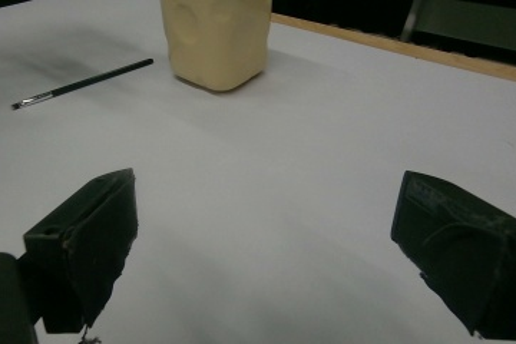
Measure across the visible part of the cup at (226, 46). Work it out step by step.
Physical size: about 9.5 cm
Edges: (168, 46), (267, 46)
Size in pixels = 267 - 168 = 99 px
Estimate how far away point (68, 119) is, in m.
0.274
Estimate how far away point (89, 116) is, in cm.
27.8
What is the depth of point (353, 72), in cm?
33.8
